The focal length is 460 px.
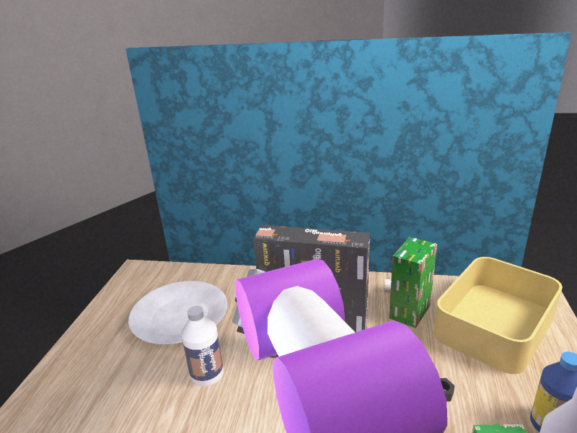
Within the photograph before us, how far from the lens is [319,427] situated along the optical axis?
338 millimetres

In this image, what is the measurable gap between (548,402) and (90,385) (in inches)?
33.82

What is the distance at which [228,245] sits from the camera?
1.624 meters

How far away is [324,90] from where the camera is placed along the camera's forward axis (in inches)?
51.80

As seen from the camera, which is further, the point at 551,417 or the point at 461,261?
the point at 461,261

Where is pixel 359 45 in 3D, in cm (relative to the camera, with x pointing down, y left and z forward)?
(-45.8, -19.1, 124.4)

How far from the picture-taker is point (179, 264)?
1336 millimetres

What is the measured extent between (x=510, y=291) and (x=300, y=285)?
772 mm

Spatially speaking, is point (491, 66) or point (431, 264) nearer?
point (431, 264)

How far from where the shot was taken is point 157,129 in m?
1.460

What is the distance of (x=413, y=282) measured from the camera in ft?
3.275

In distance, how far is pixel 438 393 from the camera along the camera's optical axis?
0.366 metres

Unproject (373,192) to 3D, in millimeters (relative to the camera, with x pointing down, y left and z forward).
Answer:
(-75, -265, 1437)

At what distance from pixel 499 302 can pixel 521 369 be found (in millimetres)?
217

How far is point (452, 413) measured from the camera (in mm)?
846

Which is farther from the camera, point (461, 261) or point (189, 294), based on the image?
point (461, 261)

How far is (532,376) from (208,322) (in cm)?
64.5
